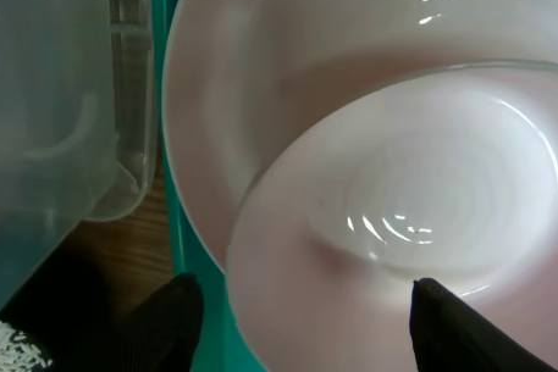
tool-frame up/down offset to the plate at 429,177 ... 5 mm up
the plate at 429,177 sideways distance from gripper ... 43 mm to the right
remaining stroke from the fingertips to the plate at 429,177 ... 48 mm
